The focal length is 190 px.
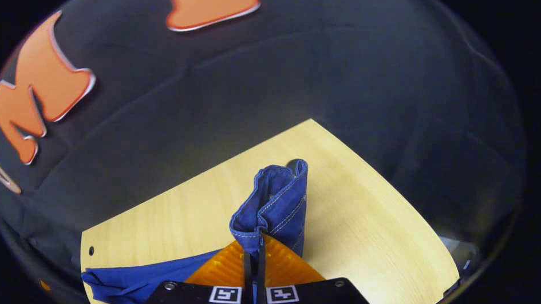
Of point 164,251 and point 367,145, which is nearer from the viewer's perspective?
point 164,251

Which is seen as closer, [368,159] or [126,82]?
[126,82]

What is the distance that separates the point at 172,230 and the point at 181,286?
0.38 meters

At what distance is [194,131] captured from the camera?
0.34 metres

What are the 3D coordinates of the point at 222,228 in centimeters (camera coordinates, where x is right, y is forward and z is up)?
(-9.5, 33.8, -18.1)

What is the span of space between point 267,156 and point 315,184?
0.498ft

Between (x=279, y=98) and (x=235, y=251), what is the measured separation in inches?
13.39

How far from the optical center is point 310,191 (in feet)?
1.19

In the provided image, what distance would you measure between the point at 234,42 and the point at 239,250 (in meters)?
0.31

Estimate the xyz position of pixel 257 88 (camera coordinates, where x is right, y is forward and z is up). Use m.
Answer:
(-0.022, 0.328, 0.138)

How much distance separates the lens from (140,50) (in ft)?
0.57

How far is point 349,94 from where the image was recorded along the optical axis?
435 mm

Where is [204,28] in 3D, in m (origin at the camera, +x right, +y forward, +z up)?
(-0.090, 0.201, 0.211)

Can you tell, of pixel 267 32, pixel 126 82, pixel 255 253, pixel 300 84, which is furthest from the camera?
pixel 300 84

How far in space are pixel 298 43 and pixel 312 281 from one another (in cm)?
37.6

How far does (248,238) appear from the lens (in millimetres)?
111

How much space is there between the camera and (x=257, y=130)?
41.6 centimetres

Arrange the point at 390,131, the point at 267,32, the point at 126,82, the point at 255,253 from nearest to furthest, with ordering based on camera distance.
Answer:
the point at 255,253
the point at 126,82
the point at 267,32
the point at 390,131

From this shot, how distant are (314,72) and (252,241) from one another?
375mm

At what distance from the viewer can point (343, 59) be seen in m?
0.35

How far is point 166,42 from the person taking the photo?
0.620ft

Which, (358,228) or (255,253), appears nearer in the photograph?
(255,253)

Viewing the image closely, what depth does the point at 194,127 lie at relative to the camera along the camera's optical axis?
0.33m
